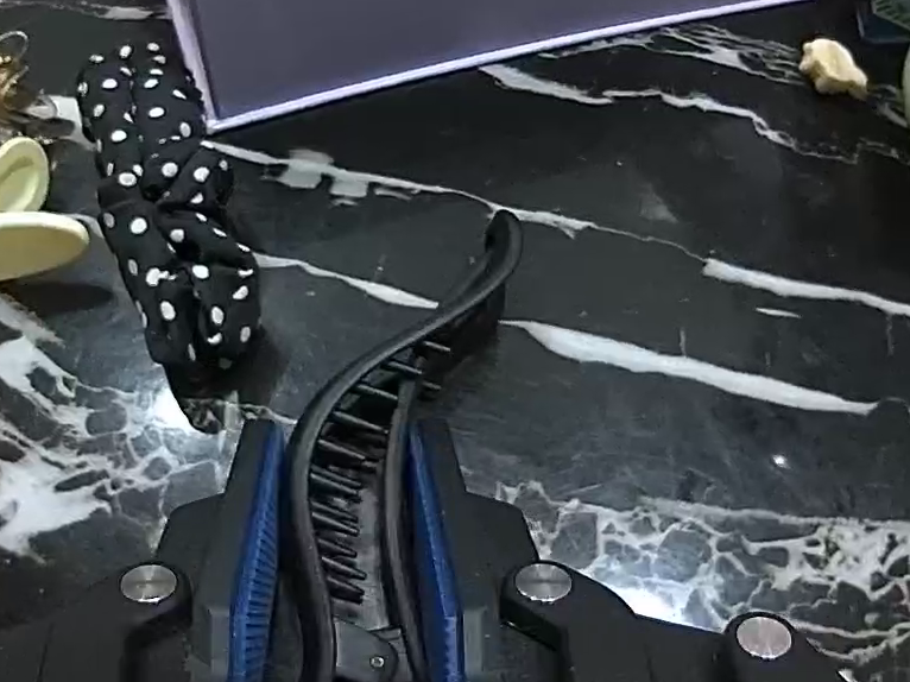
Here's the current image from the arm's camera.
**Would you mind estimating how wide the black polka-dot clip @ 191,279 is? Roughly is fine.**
3 cm or so.

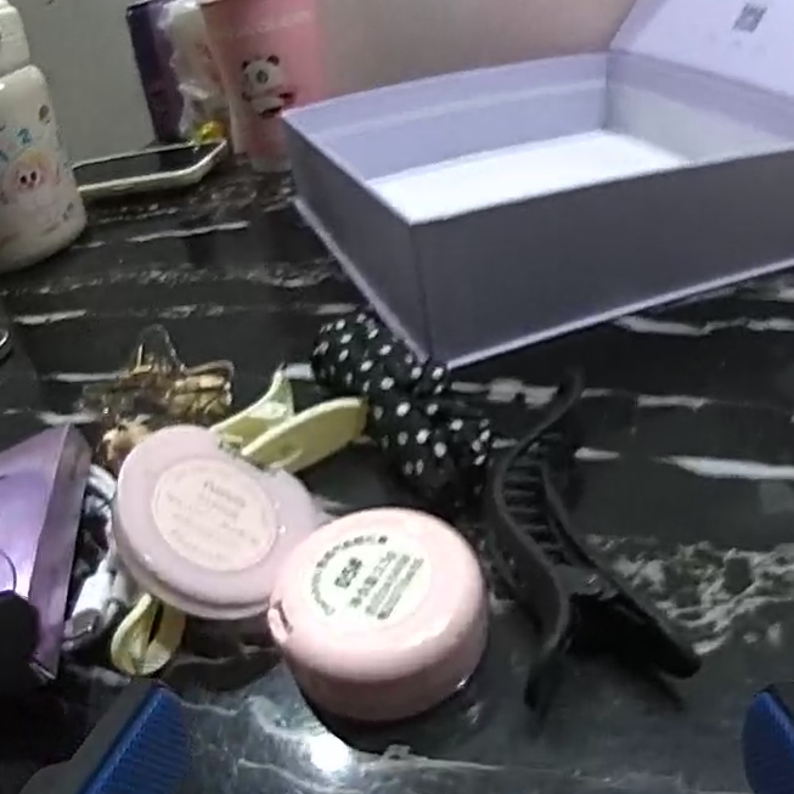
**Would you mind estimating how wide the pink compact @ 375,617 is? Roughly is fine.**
5 cm or so.

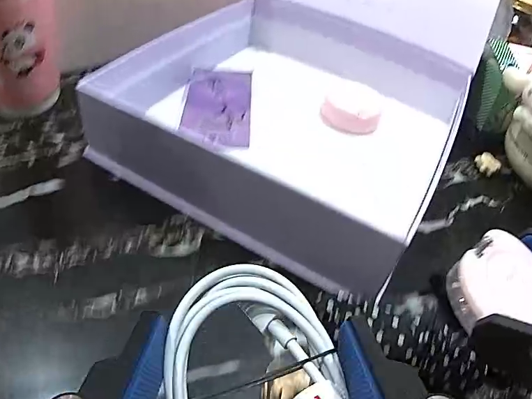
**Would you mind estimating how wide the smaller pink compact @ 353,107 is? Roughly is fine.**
5 cm or so.

